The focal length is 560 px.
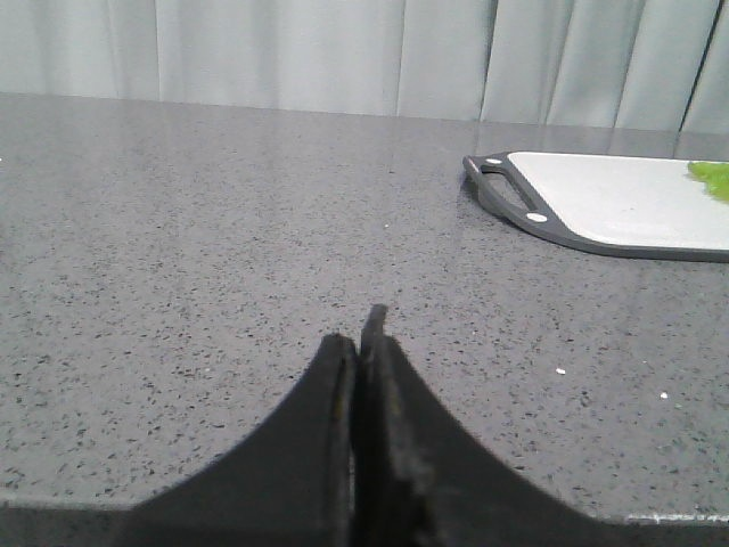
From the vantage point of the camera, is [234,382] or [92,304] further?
[92,304]

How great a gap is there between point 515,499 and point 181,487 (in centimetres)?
3.8

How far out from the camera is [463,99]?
2.489 feet

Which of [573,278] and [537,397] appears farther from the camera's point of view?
[573,278]

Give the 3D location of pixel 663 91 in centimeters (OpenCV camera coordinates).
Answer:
(40.3, -21.1, 76.1)

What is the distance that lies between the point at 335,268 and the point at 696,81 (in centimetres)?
66.7

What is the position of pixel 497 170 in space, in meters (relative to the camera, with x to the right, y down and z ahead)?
(0.127, -0.075, 0.539)

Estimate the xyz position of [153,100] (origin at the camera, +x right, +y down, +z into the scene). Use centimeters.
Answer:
(-28.6, -19.8, 75.6)

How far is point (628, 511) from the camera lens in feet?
0.623

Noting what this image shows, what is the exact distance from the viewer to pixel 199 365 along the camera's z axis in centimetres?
24.6

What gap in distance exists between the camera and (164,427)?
21.1 cm

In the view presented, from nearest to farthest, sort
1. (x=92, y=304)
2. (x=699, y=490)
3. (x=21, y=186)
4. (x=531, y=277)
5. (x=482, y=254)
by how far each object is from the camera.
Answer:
(x=699, y=490)
(x=92, y=304)
(x=531, y=277)
(x=482, y=254)
(x=21, y=186)

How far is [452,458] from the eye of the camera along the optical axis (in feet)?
0.243

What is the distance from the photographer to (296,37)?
0.728 metres

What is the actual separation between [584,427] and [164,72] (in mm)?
695

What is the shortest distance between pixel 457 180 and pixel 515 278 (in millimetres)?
193

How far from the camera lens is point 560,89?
758mm

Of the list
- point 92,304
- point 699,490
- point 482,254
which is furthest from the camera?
point 482,254

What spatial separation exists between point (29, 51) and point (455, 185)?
597 millimetres

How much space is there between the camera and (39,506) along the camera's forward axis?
0.585 ft

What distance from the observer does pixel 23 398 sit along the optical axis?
0.727 ft

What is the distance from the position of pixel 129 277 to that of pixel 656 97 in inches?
28.64

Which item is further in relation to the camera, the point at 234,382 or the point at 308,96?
the point at 308,96
